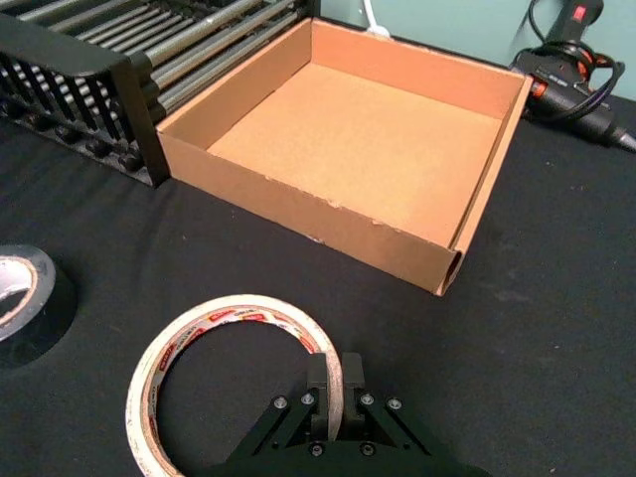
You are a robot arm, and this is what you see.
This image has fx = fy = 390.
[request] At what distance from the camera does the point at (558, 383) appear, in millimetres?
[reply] about 187 millimetres
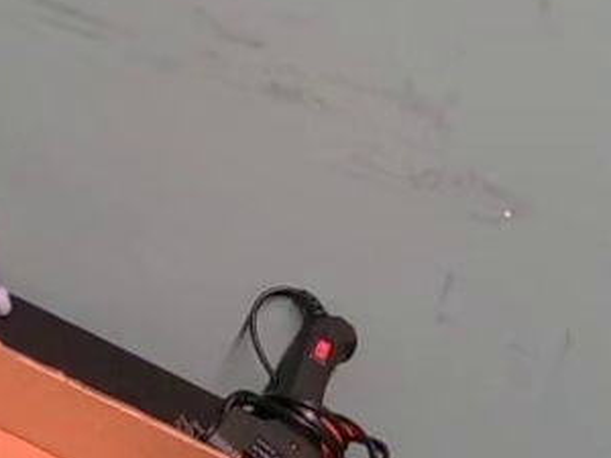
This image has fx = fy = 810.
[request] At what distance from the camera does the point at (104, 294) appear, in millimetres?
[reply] about 430 millimetres
